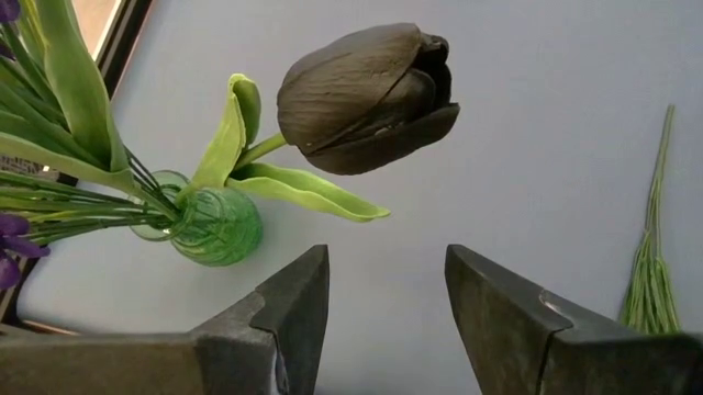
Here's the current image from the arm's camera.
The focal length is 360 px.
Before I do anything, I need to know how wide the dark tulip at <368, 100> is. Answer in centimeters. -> 4.3 centimetres
